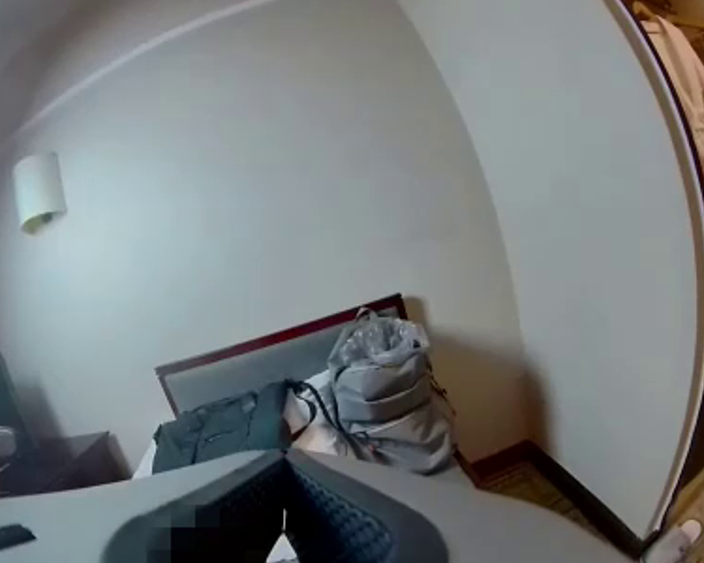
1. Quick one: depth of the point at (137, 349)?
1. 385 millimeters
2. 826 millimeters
2
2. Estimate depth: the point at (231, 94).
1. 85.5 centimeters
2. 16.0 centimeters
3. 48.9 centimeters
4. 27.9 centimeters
1
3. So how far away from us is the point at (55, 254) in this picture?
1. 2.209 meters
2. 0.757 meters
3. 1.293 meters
2
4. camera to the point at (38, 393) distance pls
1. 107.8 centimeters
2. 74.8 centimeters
2
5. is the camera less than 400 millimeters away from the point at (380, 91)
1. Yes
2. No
2
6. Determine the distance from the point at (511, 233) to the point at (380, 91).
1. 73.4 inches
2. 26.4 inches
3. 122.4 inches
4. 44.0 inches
2
